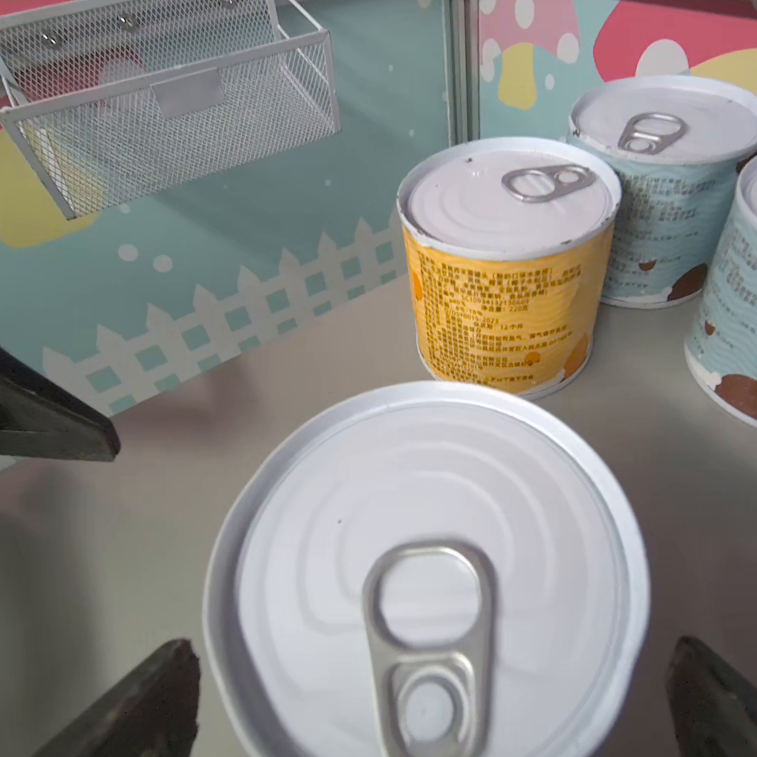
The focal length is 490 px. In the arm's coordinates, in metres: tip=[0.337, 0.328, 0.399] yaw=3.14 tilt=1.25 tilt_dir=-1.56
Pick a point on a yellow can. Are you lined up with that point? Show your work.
Yellow can: pixel (509, 205)
Going straight down, the gripper lands at: (426, 673)
Gap right in the picture ≈ 0.030 m
Gap up in the picture ≈ 0.126 m
Picture right, in the arm's axes = (cos(yaw), sin(yaw)) = (cos(3.14), sin(3.14)) = (-1.000, 0.002)
Picture up, in the arm's axes = (-sin(yaw), cos(yaw)) = (-0.002, -1.000)
Move = gap right · picture right + gap up · picture up = 0.030 · (-1.000, 0.002) + 0.126 · (-0.002, -1.000) = (-0.030, -0.126) m
New position = tip + move = (0.337, 0.328) + (-0.030, -0.126) = (0.307, 0.202) m
Length of the move = √((-0.030)² + (-0.126)²) = 0.130 m
Lined up (within 0.02 m)? 0.130 ≥ 0.02, so no
